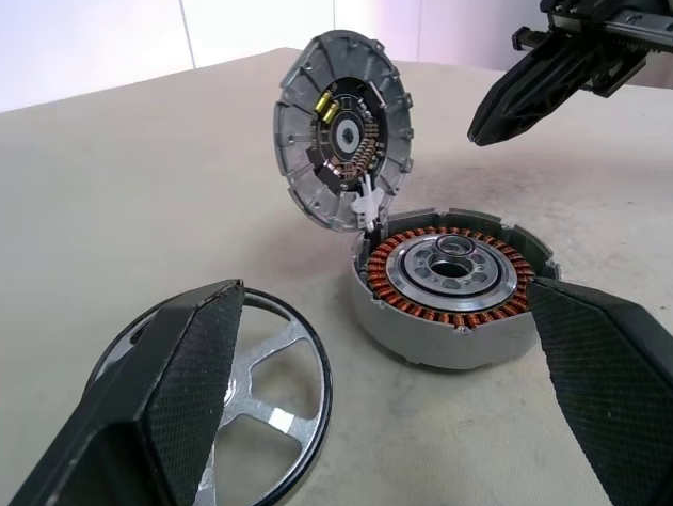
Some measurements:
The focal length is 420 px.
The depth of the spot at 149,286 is 224 mm.
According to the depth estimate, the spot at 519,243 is 205 mm from the camera.
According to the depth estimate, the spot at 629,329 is 68 mm from the camera.
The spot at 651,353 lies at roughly 63 mm from the camera.
